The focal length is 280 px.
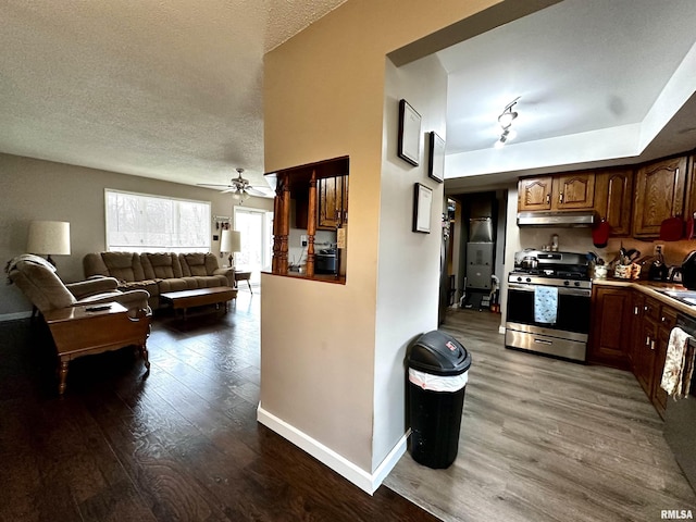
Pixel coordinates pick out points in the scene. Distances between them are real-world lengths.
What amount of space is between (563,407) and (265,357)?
240 centimetres

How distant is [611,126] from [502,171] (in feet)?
3.39

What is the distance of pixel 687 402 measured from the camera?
1.58 metres

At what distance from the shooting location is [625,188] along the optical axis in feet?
10.4

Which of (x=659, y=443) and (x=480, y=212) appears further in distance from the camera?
(x=480, y=212)

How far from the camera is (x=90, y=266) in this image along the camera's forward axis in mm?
4684

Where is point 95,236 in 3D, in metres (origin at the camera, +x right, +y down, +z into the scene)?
(-4.55, -0.44, 5.03)

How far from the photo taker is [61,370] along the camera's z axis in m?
2.29

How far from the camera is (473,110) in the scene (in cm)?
260

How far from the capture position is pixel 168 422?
1.95 meters

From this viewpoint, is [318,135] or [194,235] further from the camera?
[194,235]

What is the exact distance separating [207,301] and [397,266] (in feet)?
13.9

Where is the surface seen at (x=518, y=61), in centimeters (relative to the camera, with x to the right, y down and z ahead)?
(115, -135, 189)

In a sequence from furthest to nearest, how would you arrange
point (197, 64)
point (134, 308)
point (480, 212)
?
point (480, 212) → point (134, 308) → point (197, 64)

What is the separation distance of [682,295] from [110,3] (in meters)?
4.28

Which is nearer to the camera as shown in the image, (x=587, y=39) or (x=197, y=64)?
(x=587, y=39)

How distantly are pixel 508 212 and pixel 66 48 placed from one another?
4955mm

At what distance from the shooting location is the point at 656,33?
1616mm

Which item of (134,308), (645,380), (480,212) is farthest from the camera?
(480,212)

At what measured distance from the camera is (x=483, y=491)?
1457mm

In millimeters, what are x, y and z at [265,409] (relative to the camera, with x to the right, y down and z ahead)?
(-583, 1054, 1983)

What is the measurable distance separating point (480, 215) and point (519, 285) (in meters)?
2.90

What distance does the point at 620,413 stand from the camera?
2.18 metres
